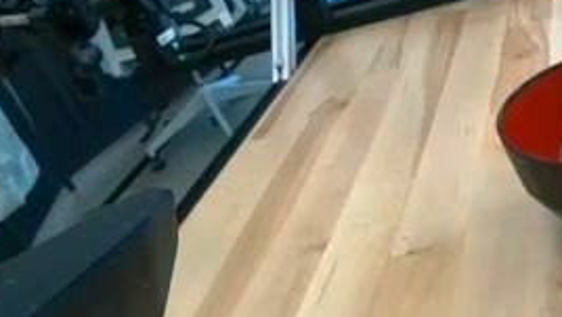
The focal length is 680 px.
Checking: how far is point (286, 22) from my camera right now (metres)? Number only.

0.754

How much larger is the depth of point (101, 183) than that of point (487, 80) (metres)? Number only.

2.558

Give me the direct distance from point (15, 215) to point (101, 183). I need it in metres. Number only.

0.481

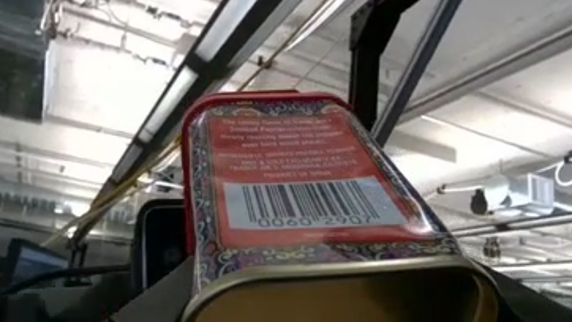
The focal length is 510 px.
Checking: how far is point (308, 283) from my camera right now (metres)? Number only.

0.073

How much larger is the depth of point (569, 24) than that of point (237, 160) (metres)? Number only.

2.396

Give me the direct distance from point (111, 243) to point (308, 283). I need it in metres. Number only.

4.506

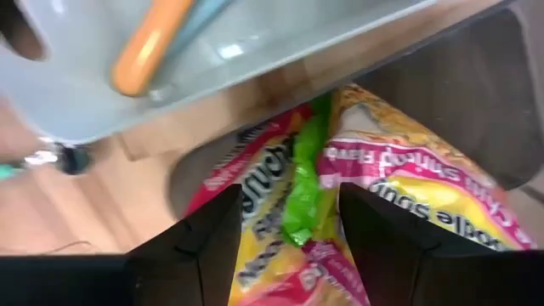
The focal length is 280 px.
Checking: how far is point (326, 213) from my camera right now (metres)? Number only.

0.115

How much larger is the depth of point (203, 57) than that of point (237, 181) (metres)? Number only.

0.053

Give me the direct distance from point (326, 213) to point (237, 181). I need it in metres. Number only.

0.040

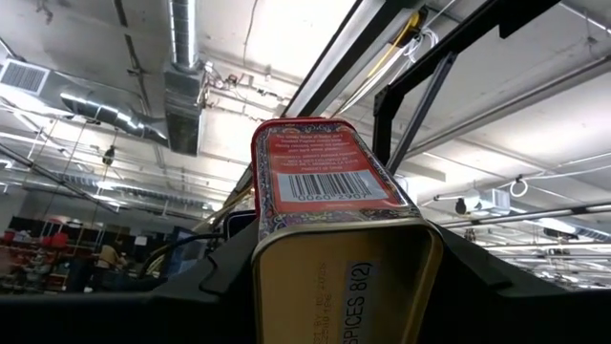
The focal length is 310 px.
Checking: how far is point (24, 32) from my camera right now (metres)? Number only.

2.662

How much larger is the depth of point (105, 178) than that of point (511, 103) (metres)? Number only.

2.533

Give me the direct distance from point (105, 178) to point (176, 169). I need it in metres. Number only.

1.194

